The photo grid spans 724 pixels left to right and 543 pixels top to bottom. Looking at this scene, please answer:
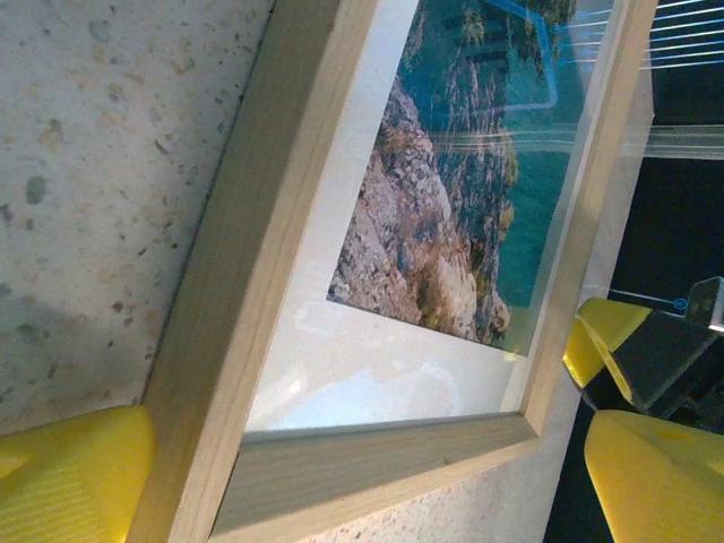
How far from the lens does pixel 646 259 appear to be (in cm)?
69.0

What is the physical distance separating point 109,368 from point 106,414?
0.065ft

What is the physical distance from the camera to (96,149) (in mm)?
90

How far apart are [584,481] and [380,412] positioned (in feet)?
2.086

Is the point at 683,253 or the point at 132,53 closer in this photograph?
the point at 132,53

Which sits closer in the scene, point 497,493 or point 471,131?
point 471,131

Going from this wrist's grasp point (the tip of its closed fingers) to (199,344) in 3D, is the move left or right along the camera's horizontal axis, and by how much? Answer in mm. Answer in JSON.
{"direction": "left", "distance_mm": 39}

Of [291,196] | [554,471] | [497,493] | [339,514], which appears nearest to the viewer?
[291,196]

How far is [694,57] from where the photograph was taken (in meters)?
0.547

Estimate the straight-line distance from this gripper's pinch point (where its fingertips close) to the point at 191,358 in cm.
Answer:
4.5

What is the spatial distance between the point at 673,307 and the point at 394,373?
64.8cm

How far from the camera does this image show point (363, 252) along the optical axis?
0.161 meters

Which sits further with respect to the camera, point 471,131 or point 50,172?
point 471,131

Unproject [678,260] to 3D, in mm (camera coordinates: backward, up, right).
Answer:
(-665, 16, 483)

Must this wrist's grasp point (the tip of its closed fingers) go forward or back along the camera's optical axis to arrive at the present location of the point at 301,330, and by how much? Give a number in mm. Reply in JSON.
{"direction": "forward", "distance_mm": 50}

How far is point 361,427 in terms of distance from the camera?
0.597ft

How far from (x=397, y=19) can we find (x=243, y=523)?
0.161 m

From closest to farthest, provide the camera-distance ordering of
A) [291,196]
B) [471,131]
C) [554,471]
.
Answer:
[291,196]
[471,131]
[554,471]

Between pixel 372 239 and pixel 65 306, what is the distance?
10.0 centimetres

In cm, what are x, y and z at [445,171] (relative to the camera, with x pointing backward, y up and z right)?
(-19.6, 4.4, 3.7)

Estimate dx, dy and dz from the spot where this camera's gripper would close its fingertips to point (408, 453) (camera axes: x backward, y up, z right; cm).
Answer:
(-10.5, -4.8, 2.0)

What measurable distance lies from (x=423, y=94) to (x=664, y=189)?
699 mm

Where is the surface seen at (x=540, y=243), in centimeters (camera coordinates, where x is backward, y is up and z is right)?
(-30.5, 1.9, 12.4)

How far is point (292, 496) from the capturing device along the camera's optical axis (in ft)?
0.434

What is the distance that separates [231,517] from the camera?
0.365ft

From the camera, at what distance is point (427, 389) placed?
0.220 meters

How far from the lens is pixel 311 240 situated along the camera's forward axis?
13.7 cm
